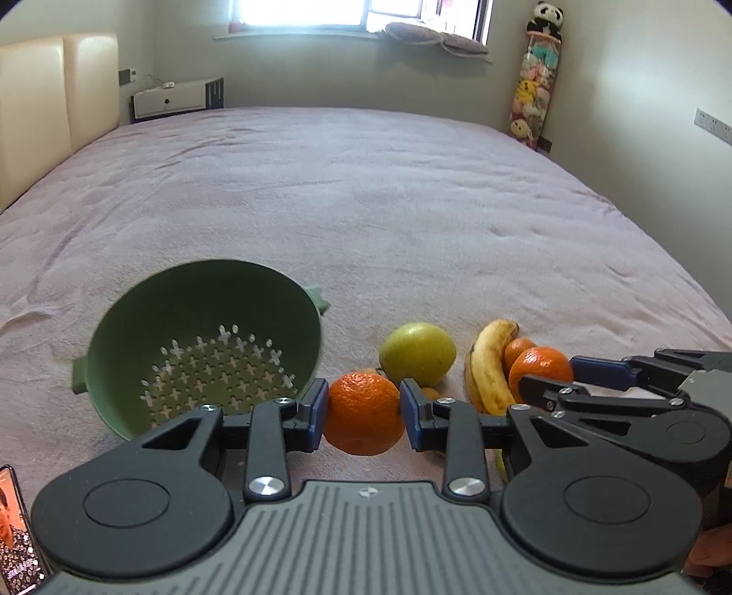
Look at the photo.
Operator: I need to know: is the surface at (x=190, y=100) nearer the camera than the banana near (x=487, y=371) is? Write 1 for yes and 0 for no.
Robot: 0
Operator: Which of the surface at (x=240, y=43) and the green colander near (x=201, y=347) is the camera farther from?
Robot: the surface at (x=240, y=43)
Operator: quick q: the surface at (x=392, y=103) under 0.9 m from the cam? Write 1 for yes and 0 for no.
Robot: 0
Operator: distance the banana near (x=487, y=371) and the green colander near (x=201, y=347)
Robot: 28.8 cm
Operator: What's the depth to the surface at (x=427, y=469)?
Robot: 25.9 cm
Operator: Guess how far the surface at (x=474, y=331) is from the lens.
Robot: 38.8 cm
